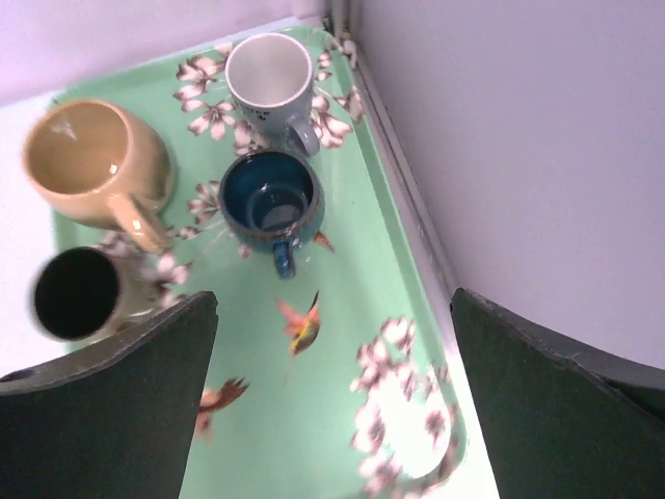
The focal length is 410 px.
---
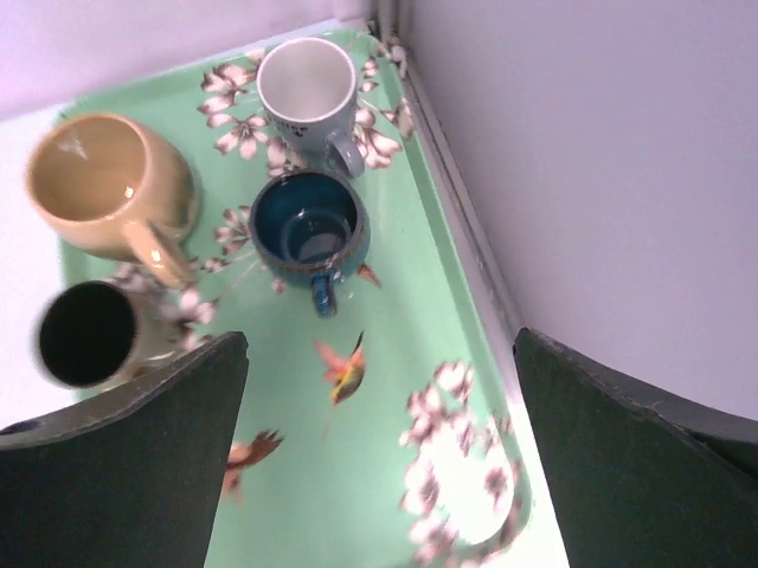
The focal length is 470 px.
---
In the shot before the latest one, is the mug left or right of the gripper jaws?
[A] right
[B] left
B
